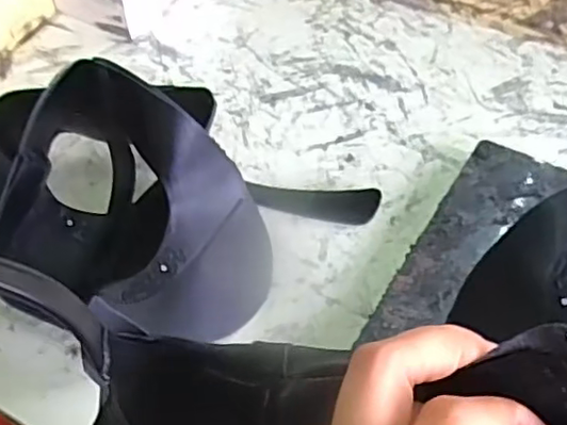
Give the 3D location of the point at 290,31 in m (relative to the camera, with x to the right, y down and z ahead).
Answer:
(0.005, -0.171, 0.669)

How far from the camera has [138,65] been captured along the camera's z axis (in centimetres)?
64.8

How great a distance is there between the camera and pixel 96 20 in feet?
2.233

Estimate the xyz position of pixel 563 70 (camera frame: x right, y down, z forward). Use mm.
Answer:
(243, -121, 628)

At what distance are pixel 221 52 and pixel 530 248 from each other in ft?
1.161

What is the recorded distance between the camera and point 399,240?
507mm

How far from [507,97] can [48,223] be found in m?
0.399

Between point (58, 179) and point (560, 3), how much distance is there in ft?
1.563

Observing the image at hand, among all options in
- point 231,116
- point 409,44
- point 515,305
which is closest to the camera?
point 515,305

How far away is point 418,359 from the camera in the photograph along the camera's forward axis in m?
0.198

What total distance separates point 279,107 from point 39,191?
22.6cm

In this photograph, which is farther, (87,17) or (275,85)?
(87,17)

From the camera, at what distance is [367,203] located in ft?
1.722

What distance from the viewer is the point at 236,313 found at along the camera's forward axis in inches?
18.35

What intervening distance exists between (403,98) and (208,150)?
0.215m

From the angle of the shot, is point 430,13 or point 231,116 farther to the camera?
point 430,13

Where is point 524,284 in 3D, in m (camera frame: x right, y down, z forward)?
(0.147, 0.046, 0.417)

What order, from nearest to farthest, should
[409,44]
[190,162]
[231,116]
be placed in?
[190,162] → [231,116] → [409,44]

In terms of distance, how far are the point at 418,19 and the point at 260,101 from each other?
0.183 meters

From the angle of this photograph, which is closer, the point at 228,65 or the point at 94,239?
the point at 94,239

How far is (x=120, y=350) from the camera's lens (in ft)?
0.796

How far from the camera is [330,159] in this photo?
1.841 feet

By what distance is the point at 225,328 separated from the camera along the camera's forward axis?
461mm
